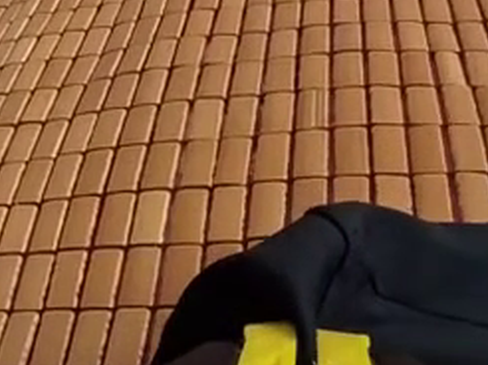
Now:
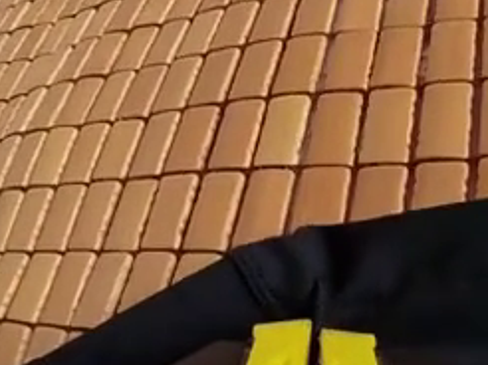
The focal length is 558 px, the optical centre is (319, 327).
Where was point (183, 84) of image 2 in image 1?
[68, 177]
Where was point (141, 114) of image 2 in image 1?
[34, 200]
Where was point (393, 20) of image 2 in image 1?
[230, 132]
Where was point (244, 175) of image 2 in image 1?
[123, 251]
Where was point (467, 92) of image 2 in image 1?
[282, 192]
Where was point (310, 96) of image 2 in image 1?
[170, 191]
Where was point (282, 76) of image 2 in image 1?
[148, 174]
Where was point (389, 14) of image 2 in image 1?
[227, 127]
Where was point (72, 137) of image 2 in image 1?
out of view
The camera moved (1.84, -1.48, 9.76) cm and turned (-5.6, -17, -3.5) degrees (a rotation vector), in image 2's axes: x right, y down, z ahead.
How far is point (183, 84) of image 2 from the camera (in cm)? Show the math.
In image 1: (68, 177)
Lens distortion: too large to triangulate
Depth: about 28.7 cm
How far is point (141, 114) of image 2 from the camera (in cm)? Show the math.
In image 1: (34, 200)
Lens distortion: too large to triangulate
Depth: about 29.0 cm
